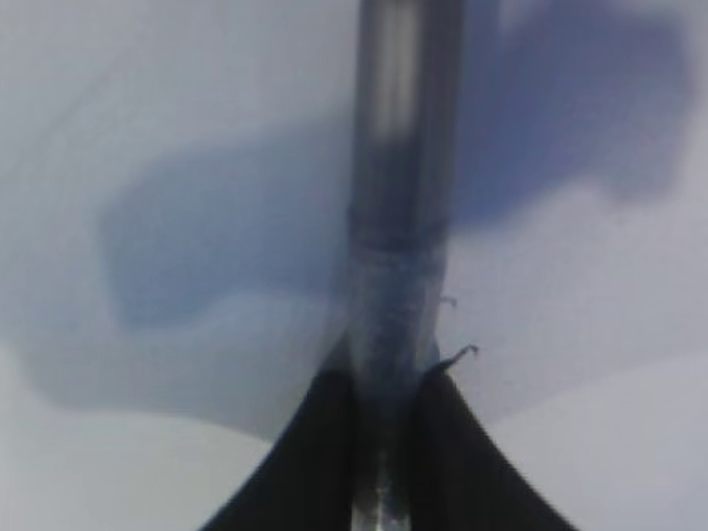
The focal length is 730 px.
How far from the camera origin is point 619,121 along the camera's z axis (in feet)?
0.33

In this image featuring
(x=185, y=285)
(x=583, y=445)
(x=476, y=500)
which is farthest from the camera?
(x=583, y=445)

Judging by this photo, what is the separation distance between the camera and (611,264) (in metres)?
0.11

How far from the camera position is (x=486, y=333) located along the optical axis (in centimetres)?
11.6

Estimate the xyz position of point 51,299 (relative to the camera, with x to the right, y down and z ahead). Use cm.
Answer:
(-4.2, 0.5, 10.3)

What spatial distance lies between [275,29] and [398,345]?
47mm

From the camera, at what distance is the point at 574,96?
0.10m

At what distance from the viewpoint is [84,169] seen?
0.10 meters

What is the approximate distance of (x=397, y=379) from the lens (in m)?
0.11

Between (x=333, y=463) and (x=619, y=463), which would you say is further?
(x=619, y=463)

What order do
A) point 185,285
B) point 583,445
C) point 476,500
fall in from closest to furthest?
point 476,500
point 185,285
point 583,445

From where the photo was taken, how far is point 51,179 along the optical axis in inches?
3.73

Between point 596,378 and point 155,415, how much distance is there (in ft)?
0.24

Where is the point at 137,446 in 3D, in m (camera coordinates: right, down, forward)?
(-0.034, 0.028, 0.118)

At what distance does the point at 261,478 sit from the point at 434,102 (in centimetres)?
5.0

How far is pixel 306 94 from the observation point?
0.306 feet

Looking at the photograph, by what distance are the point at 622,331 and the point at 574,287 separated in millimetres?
13

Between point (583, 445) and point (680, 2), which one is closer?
point (680, 2)

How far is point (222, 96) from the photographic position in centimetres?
9.2

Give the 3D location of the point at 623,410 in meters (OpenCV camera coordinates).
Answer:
(0.047, 0.025, 0.129)

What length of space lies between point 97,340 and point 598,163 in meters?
0.08

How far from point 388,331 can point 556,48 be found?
0.04 metres

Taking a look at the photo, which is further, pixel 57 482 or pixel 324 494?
pixel 57 482
